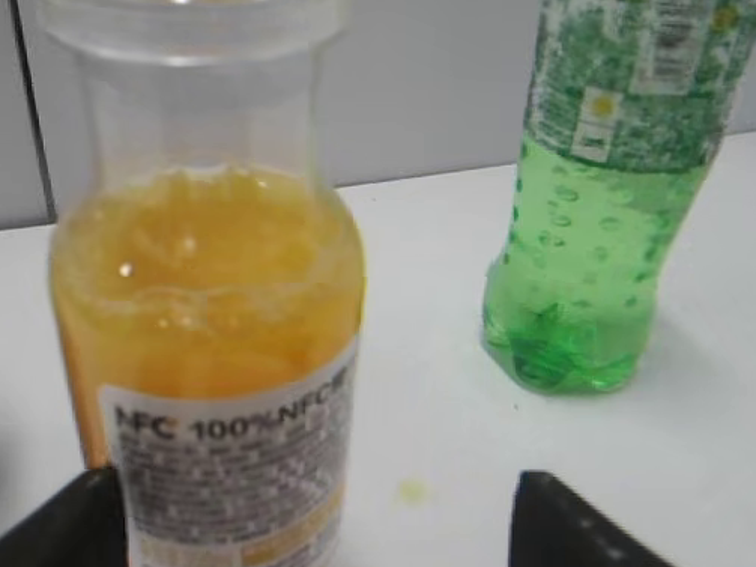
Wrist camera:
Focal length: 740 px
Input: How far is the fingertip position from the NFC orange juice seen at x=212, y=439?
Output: 0.024m
